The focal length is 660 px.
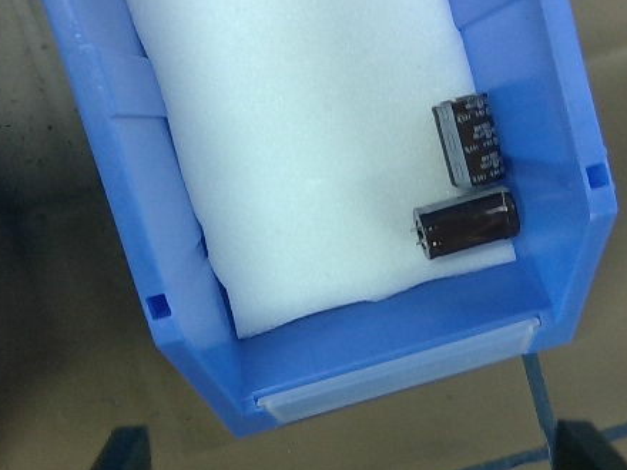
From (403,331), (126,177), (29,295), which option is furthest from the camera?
(29,295)

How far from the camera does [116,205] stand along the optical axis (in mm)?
263

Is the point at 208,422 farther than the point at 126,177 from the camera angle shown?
Yes

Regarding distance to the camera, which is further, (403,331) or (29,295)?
(29,295)

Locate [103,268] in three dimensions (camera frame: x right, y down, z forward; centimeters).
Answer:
(-12.8, 2.0, 40.1)

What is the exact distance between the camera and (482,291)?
360 mm

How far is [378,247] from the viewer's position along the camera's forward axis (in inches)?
14.75

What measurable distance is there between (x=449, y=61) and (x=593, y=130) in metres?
0.111

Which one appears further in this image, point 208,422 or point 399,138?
point 208,422

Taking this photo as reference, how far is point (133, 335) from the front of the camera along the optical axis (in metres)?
0.409

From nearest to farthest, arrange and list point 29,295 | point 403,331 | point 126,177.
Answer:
1. point 126,177
2. point 403,331
3. point 29,295

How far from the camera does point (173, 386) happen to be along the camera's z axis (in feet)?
1.363

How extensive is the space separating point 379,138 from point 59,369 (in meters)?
0.242

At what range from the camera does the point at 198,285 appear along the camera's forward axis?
327mm

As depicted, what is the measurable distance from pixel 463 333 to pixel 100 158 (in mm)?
193

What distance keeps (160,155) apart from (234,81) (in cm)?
6.6

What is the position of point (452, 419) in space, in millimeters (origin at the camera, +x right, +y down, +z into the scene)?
(88, 116, 424)

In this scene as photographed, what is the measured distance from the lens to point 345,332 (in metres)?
0.361

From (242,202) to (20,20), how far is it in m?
0.167

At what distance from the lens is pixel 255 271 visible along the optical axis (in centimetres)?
37.8

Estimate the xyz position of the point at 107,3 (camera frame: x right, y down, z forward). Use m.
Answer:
(-0.096, -0.108, 0.301)

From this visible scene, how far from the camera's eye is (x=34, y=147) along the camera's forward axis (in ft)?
1.268

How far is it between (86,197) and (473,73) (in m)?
0.236
